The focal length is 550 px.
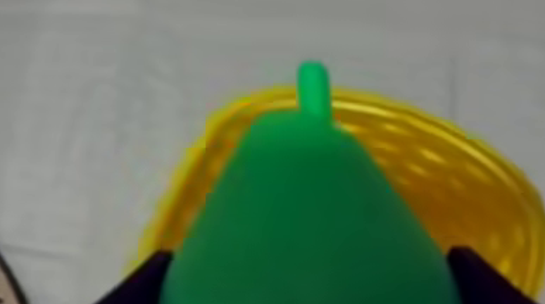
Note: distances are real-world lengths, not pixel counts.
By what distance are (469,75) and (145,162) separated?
0.231 m

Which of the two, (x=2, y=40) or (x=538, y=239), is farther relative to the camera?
(x=2, y=40)

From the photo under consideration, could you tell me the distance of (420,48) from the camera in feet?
1.224

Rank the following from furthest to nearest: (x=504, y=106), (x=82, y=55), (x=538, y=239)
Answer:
1. (x=82, y=55)
2. (x=504, y=106)
3. (x=538, y=239)

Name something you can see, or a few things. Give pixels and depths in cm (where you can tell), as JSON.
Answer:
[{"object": "smooth green toy pear", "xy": [303, 230]}, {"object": "yellow basket", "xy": [485, 193], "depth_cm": 26.2}]

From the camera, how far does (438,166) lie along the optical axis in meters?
0.282

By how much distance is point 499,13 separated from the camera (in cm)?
38.0

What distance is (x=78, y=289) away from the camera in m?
0.336

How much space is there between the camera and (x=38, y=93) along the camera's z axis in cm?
38.3

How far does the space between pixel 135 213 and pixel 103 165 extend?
0.137 feet

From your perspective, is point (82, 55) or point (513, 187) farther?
point (82, 55)

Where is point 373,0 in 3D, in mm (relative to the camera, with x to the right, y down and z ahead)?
(73, -112, 388)

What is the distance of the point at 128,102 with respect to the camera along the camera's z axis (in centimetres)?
37.5

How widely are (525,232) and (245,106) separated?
0.488 feet

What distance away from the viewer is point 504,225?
257mm

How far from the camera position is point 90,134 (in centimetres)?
36.9

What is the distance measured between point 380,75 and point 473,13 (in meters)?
0.092

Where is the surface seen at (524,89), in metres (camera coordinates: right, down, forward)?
(0.178, -0.045, 0.358)
